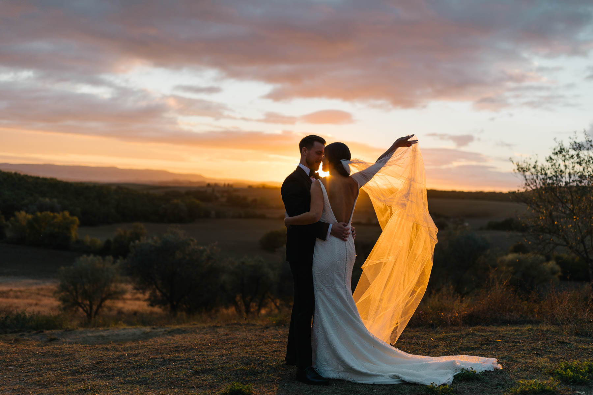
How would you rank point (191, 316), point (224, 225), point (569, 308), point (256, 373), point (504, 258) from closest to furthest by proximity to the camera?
point (256, 373), point (569, 308), point (191, 316), point (504, 258), point (224, 225)

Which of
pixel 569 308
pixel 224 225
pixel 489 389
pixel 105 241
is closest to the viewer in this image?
pixel 489 389

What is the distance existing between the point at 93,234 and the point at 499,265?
2157 inches

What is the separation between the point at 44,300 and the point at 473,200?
2454 inches

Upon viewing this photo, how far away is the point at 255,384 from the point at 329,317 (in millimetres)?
1100

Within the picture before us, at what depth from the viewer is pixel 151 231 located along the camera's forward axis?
62188 mm

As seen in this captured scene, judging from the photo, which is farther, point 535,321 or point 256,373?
point 535,321

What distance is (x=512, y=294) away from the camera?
8.48 meters

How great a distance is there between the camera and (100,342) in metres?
7.67

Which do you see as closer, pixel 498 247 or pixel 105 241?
pixel 498 247

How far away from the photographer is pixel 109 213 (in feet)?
235

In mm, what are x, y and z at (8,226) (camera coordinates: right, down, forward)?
(-36138, 3661, 50969)

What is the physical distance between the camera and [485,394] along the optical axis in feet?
13.1

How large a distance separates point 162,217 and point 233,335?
72.4 metres

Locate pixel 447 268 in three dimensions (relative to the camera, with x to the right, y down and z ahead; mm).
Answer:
(11475, 5382, 30766)

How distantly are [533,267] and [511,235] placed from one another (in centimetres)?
1283

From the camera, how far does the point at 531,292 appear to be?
856cm

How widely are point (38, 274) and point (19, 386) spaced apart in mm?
40334

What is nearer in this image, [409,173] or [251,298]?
[409,173]

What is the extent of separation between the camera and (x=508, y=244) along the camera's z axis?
4297cm

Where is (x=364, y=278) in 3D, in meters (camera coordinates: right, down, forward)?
(0.92, 1.11, 5.51)

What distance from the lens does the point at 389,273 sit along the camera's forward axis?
17.5 ft

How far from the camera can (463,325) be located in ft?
24.7
